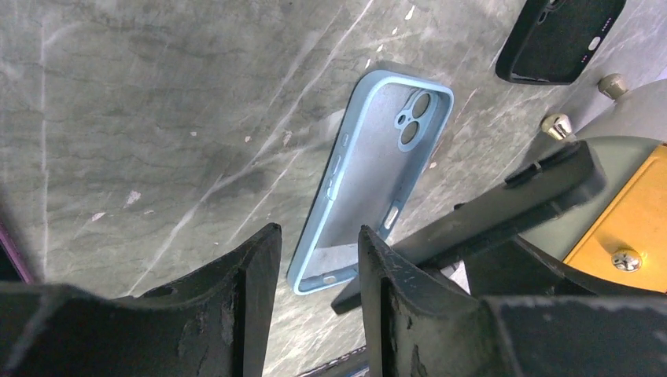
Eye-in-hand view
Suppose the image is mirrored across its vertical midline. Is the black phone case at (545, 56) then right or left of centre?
left

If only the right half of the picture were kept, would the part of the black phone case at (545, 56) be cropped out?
no

